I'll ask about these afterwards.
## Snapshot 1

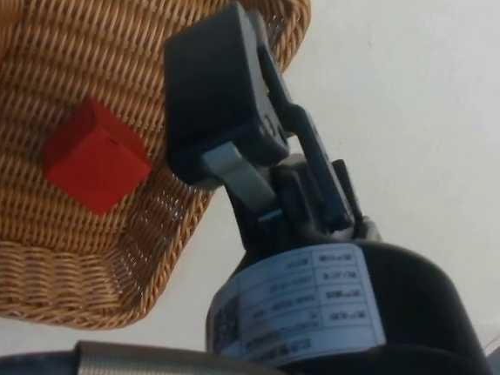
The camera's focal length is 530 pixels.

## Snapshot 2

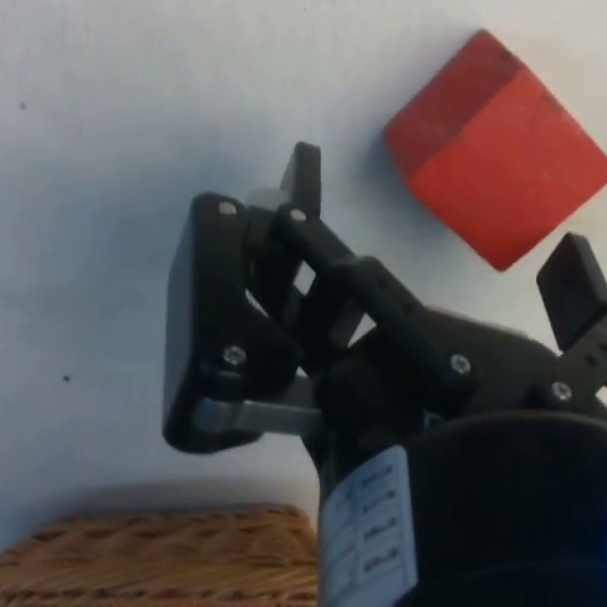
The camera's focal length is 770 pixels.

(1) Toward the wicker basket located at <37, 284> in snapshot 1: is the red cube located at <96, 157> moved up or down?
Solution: down
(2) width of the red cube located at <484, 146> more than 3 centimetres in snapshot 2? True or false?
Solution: true
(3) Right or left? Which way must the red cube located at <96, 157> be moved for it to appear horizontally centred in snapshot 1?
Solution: right
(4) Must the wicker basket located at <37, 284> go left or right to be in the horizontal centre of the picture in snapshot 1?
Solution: right
